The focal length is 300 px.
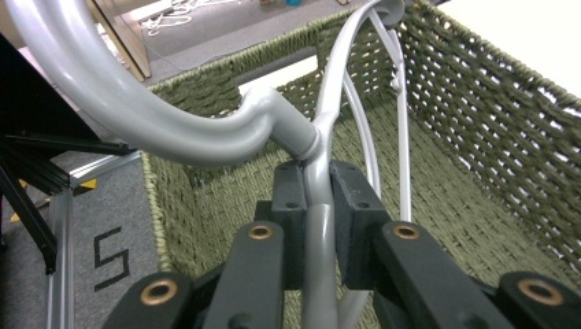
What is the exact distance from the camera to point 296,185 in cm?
9.0

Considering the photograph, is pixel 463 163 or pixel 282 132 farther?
pixel 463 163

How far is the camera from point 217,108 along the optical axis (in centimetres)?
27.7

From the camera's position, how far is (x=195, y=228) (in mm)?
250

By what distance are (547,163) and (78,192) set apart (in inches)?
58.27

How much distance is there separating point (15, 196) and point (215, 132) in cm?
130.0

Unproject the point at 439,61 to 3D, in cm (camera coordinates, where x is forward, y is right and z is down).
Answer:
(25.9, 13.0, -9.1)

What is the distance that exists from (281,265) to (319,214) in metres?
0.03

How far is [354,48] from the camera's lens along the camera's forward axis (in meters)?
0.29

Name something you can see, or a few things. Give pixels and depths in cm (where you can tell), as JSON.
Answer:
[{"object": "green basket", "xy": [493, 124], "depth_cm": 23.2}, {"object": "grey hanger", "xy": [206, 129]}]

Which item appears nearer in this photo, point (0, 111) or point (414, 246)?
point (414, 246)

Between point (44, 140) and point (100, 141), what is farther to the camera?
point (100, 141)

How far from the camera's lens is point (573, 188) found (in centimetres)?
19.5

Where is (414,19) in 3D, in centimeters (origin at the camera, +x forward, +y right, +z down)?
(26.6, 11.2, -13.1)

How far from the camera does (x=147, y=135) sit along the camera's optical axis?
0.06 metres

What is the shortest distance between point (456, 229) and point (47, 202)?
4.935 feet

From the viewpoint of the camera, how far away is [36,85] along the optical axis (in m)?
0.94

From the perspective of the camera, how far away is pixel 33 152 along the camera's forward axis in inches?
43.22
